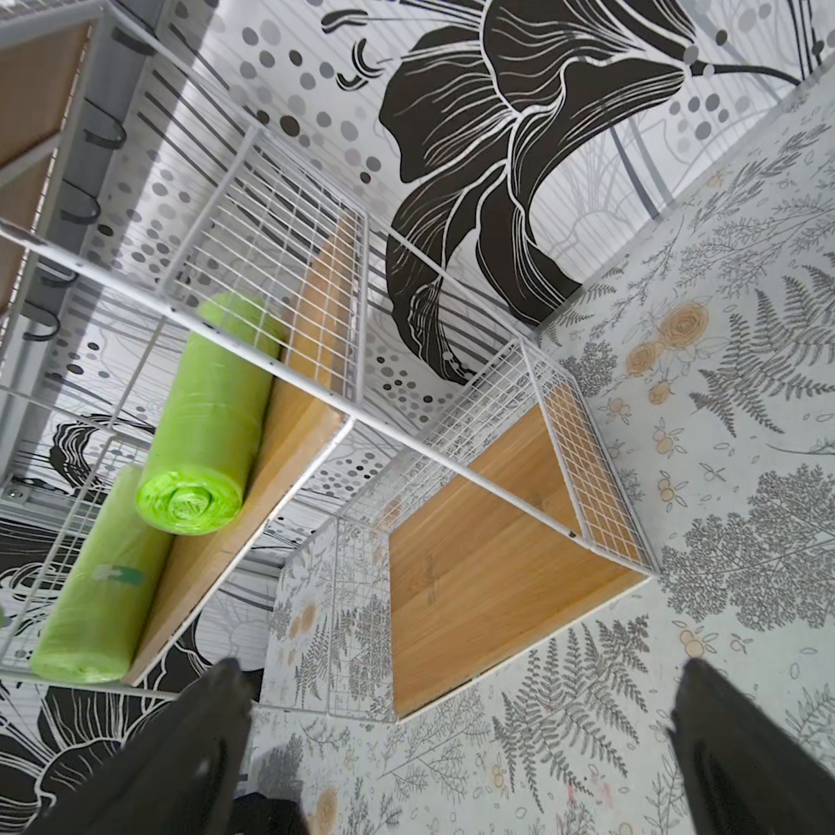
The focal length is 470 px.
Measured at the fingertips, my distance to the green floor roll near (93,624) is 31.2 cm.
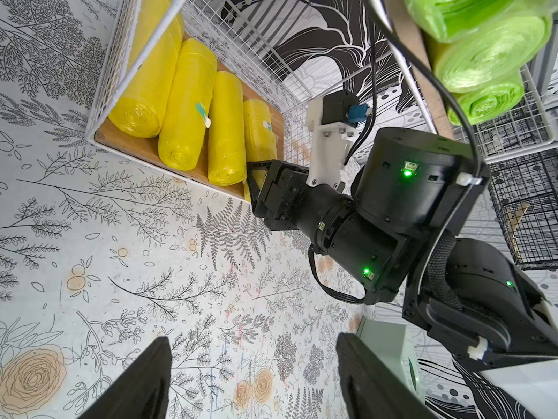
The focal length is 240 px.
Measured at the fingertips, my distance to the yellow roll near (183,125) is 20.5 cm.
